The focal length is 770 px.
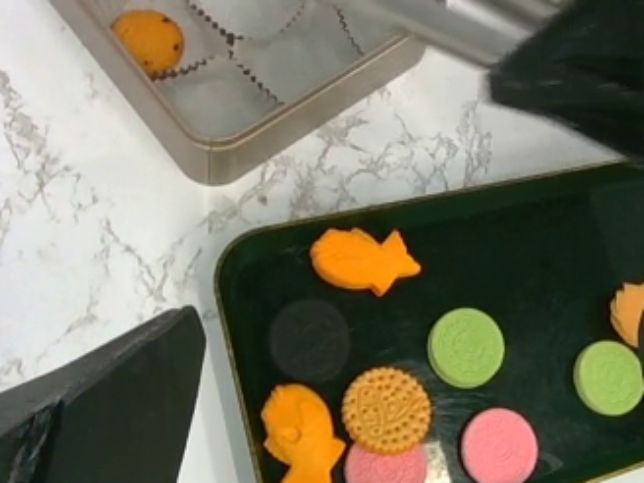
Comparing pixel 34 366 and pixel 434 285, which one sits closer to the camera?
pixel 34 366

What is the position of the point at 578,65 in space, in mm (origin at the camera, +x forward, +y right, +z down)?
(258, 89, -61)

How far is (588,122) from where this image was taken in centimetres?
26.4

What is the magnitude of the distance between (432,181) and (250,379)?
0.165m

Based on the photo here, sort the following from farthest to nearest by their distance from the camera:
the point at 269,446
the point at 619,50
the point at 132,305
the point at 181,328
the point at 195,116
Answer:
the point at 195,116, the point at 132,305, the point at 269,446, the point at 619,50, the point at 181,328

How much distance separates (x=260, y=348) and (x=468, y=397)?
0.395 feet

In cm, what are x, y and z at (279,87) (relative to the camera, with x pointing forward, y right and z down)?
(45.9, -2.4, -9.1)

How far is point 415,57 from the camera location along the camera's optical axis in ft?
1.604

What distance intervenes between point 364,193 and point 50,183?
17.6cm

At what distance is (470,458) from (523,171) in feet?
0.611

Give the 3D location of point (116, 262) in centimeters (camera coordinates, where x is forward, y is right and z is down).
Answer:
(43.8, -11.0, 1.1)

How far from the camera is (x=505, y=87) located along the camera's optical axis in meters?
0.284

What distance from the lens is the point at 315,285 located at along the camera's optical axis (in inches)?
17.40

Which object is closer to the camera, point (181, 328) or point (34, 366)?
point (181, 328)

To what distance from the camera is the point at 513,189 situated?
46.5 cm

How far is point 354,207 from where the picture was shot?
1.530 ft

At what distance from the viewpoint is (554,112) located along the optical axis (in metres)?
0.274

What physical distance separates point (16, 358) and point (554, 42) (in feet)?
1.022

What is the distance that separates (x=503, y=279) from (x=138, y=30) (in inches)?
10.32

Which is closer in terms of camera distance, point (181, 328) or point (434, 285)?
point (181, 328)

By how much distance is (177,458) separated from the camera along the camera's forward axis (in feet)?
0.462

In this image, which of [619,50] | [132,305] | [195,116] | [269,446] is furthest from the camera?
[195,116]

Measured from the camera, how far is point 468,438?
0.422m
